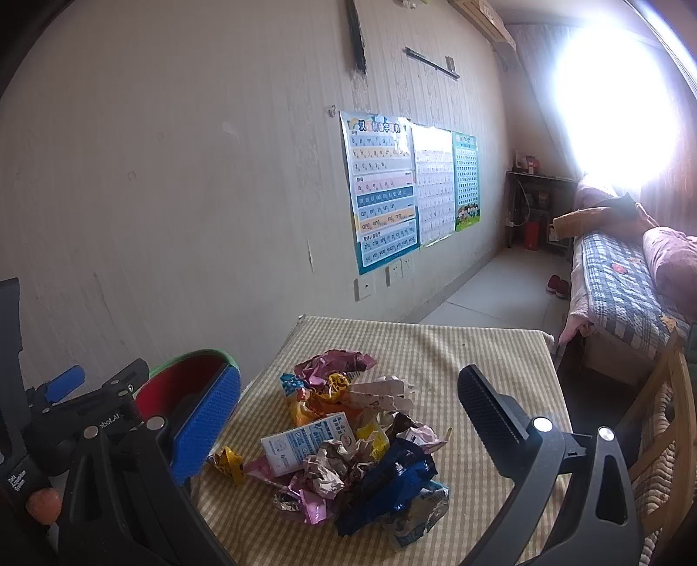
I want to know how far the point at (509, 459) is from the camera.
[A] 0.06 m
[B] 0.15 m
[C] 0.09 m
A
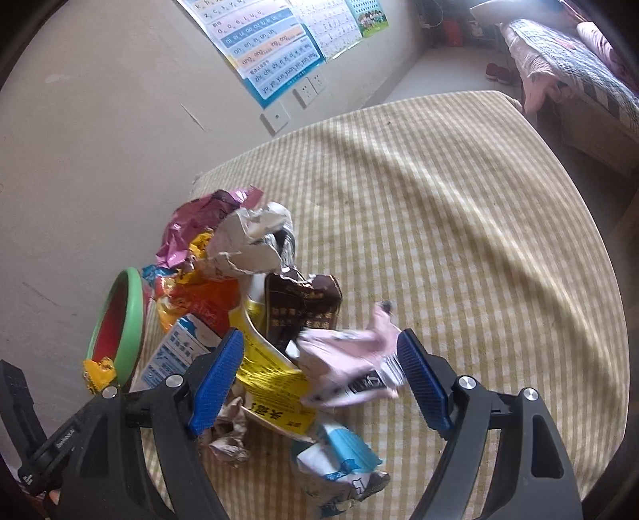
I want to know how far the point at (248, 413) is from the camera.
[A] 0.51 m
[B] 0.07 m
[C] 0.26 m
[D] 0.13 m
D
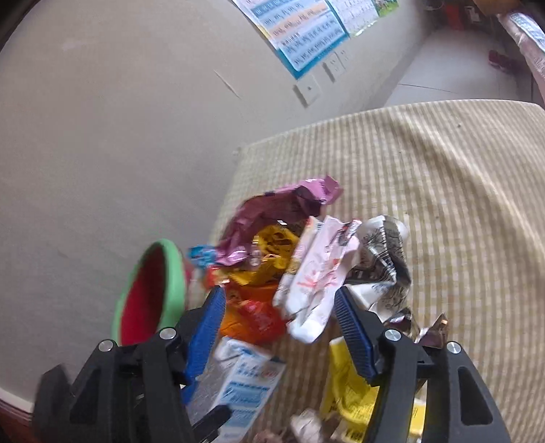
I want to know how far the point at (389, 204) is from the camera.
[A] 0.20 m
[B] 0.32 m
[C] 0.51 m
A
